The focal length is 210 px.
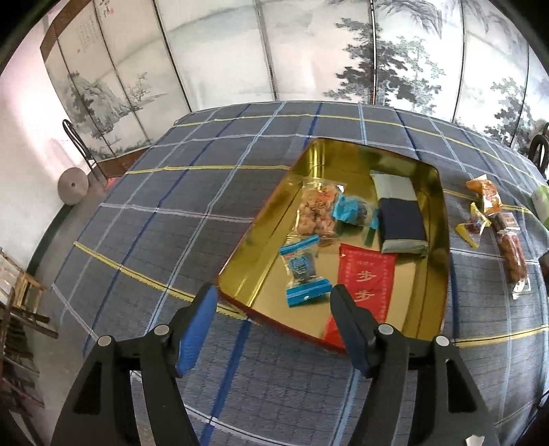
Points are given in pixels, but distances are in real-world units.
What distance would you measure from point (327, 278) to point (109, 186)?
7.876 ft

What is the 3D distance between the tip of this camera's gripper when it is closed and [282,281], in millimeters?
73

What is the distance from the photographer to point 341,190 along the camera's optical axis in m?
0.24

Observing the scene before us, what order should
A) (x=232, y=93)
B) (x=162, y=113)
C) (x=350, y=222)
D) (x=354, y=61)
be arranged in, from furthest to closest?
(x=162, y=113), (x=232, y=93), (x=354, y=61), (x=350, y=222)

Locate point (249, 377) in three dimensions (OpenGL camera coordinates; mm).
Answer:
(-21, -123, -150)

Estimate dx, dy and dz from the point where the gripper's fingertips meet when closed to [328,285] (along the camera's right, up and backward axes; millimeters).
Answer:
(48, -11, -45)

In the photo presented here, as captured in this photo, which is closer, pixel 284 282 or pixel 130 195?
pixel 284 282

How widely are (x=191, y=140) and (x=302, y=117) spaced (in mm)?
265

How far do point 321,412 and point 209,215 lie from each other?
0.26m

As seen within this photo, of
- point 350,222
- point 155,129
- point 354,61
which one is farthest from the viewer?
point 155,129

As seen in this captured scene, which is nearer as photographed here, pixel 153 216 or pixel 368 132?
pixel 153 216

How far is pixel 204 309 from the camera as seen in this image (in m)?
0.09

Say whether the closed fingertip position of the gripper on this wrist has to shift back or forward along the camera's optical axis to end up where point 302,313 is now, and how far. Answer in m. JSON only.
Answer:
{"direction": "forward", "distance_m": 0.049}

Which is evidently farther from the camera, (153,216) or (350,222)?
(153,216)

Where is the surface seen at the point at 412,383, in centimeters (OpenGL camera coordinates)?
(12.0, -13.0, -11.7)

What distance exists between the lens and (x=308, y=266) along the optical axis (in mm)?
184

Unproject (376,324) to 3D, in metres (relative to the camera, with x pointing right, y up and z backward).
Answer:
(0.042, -0.038, -0.074)

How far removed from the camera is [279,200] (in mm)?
224

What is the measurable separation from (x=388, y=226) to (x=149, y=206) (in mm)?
354

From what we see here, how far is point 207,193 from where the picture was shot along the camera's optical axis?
0.30m

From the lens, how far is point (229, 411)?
130 mm

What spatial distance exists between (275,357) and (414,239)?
176mm

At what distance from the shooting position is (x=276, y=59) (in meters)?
0.75

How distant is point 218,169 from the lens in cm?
33.8

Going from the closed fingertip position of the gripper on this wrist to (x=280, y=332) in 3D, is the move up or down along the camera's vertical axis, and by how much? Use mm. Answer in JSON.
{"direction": "down", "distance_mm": 53}

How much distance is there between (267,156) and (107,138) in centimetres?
179.9

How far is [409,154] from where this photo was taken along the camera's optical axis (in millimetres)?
297
